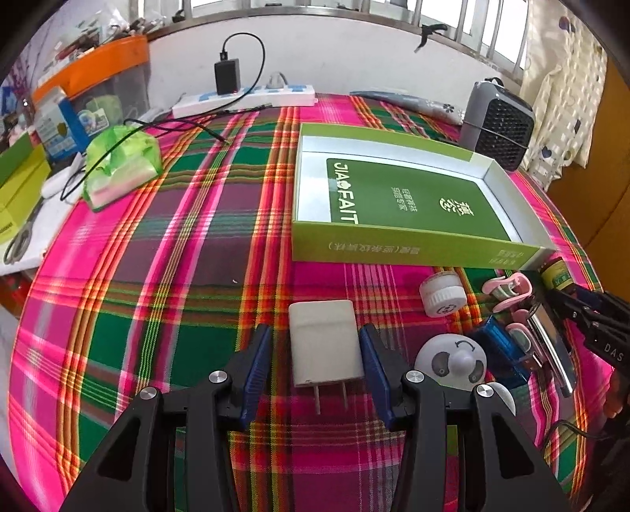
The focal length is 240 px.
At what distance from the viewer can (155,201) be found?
187mm

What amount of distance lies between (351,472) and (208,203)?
0.696 feet

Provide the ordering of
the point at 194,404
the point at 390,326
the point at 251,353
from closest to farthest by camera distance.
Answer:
the point at 194,404 → the point at 251,353 → the point at 390,326

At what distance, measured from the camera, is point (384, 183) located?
210 millimetres

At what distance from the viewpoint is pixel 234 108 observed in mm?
329

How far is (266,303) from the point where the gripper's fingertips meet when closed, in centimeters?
3.1

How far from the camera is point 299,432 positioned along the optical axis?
98 mm

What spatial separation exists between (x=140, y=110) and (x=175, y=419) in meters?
0.645

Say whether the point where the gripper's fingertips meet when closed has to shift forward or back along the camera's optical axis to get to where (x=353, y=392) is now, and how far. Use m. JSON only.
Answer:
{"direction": "back", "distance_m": 0.019}

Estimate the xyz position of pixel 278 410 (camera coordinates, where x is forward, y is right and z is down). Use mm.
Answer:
(104, -18, 70)

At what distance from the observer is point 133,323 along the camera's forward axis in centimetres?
12.1

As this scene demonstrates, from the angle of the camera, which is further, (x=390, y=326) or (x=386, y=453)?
(x=390, y=326)

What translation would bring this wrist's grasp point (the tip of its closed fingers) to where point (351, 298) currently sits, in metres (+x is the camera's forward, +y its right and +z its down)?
(0.012, 0.022, -0.017)

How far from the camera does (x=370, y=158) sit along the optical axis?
0.771ft

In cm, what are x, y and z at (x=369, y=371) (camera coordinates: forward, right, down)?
(9.5, 2.3, 4.4)

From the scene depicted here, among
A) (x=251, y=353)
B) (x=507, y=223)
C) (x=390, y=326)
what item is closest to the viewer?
(x=251, y=353)

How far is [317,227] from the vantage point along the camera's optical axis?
12.9 cm

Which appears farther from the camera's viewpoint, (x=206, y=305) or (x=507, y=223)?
(x=507, y=223)

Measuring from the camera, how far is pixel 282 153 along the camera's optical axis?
0.233 meters

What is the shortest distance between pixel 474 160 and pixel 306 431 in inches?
12.39

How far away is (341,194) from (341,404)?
6.16 inches

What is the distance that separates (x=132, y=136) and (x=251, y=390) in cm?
29.5

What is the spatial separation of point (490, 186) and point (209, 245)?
31.7 centimetres

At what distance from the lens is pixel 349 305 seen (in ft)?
0.391

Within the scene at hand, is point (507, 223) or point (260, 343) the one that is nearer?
point (260, 343)

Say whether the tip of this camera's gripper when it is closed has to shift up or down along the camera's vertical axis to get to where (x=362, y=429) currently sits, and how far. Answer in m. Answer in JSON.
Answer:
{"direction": "down", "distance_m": 0.045}

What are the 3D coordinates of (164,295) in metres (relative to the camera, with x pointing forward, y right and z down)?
(0.135, -0.097, 0.018)
